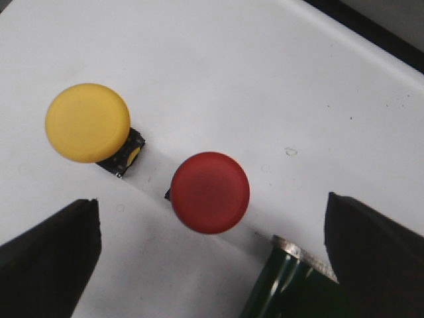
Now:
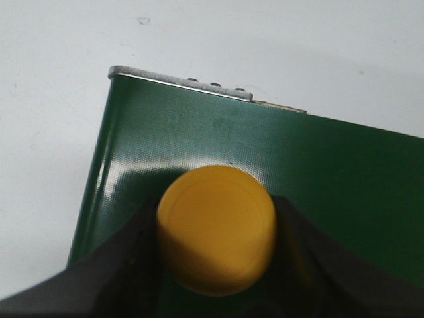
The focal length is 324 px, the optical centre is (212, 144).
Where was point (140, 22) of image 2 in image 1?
[287, 153]
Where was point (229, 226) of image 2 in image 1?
out of view
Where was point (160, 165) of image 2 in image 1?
out of view
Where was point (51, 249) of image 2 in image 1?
out of view
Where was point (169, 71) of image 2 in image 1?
[302, 212]
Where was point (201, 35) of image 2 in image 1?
[343, 184]
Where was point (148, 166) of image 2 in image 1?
out of view
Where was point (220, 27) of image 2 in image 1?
[365, 182]
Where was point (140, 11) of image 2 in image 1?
[290, 141]
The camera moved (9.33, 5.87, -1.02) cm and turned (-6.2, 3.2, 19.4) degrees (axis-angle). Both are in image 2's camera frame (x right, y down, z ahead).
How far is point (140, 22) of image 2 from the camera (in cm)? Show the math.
In image 1: (287, 153)
Lens distortion: small
Corrected for the turn = (287, 153) rotated by (6.2, -3.2, -19.4) degrees = (262, 96)
Disparity in x = 262 - 140 = 122 px
Pixels from centre = 262 - 212 = 50 px
Depth = (focal length · move right - pixels from centre · move ahead) / disparity = (324 · 9.33 - 50 · (-1.02)) / 122 = (3022.92 - (-51)) / 122 = 3073.92 / 122 = 25.2 cm
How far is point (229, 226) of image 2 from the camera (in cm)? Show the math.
In image 1: out of view, so can't triangulate
Estimated depth ≈ 10.5 cm
